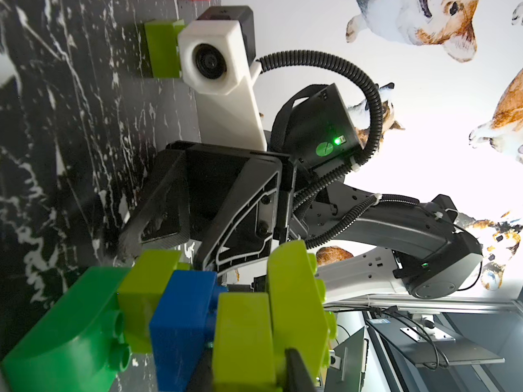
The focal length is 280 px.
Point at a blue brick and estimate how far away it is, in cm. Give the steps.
Position in the image: (178, 327)
Edge pixels: (150, 323), (206, 336)
Apparent size = sqrt((206 - 150)**2 + (336 - 323)**2) = 57 px
Physical size ~ 2.1 cm
Distance from the camera = focal length * physical size / apparent size = 280 * 2.1 / 57 = 10.3 cm
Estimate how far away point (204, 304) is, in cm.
11.2
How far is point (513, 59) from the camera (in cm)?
63.4
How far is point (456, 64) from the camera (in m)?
0.643
